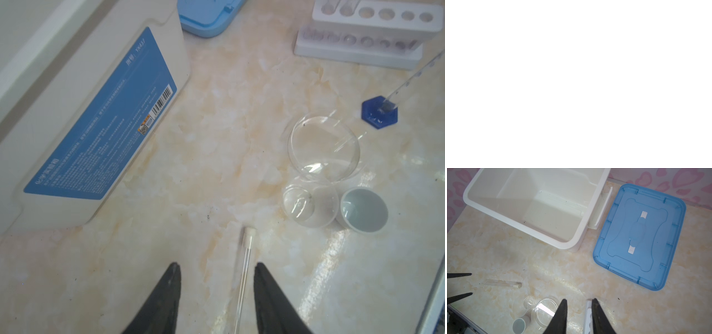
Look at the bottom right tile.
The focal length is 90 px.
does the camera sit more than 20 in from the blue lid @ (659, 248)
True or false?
false
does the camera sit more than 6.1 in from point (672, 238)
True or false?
true
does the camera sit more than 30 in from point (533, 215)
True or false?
false
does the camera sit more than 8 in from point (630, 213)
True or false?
true
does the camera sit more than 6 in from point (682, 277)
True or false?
true
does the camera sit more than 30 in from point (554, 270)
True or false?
false
